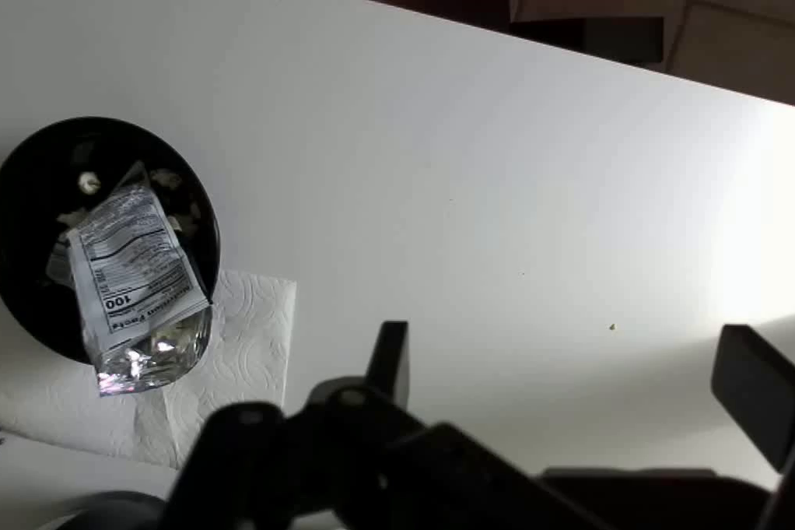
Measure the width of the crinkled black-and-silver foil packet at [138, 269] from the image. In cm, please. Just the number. 8.4
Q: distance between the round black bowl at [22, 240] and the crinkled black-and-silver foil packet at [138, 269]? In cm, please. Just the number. 12.1
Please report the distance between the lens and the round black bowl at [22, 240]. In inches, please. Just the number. 17.9
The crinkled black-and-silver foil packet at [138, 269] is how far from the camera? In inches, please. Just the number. 16.4
